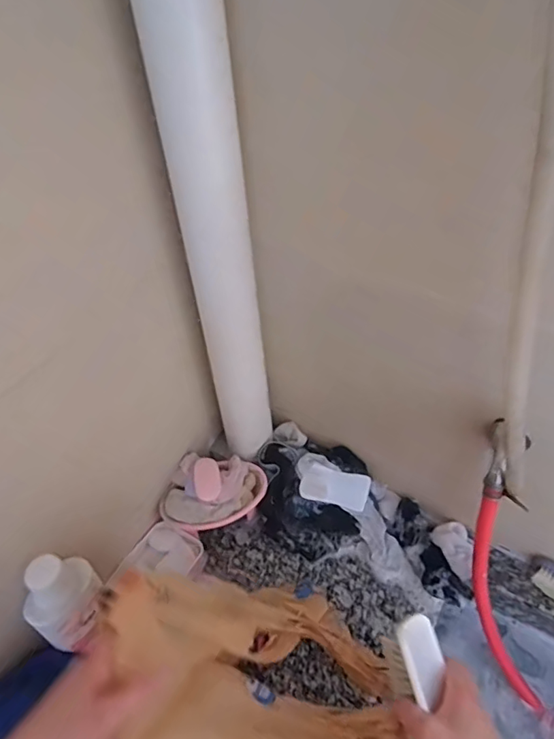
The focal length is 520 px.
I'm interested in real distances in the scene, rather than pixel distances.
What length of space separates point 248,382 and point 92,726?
42.7cm

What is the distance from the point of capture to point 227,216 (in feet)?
1.841

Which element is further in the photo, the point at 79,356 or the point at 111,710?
the point at 79,356

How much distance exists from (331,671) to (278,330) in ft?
1.423

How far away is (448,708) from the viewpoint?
19.26 inches

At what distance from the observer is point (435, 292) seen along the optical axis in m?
0.550

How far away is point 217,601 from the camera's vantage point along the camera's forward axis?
58.1cm

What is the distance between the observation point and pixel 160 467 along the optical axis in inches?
28.67

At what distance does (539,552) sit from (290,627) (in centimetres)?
36.2

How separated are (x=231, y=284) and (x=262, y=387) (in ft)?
0.591

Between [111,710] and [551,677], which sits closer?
[111,710]

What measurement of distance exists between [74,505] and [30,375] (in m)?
0.197

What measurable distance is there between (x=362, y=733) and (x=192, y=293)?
0.526 meters

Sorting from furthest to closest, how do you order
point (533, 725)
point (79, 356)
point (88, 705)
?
point (533, 725), point (79, 356), point (88, 705)

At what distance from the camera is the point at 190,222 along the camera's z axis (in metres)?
0.549

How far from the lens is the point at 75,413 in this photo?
0.561m

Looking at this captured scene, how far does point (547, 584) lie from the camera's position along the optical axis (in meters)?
0.680

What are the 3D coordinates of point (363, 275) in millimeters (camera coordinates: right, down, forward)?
(98, -107, 586)

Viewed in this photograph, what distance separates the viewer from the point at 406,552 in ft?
2.447

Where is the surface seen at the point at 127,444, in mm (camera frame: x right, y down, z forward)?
(-187, 94, 650)

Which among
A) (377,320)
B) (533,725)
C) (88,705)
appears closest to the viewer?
(88,705)

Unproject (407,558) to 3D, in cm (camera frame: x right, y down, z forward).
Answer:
(18.6, 26.9, 73.9)

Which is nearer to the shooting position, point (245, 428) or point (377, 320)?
point (377, 320)
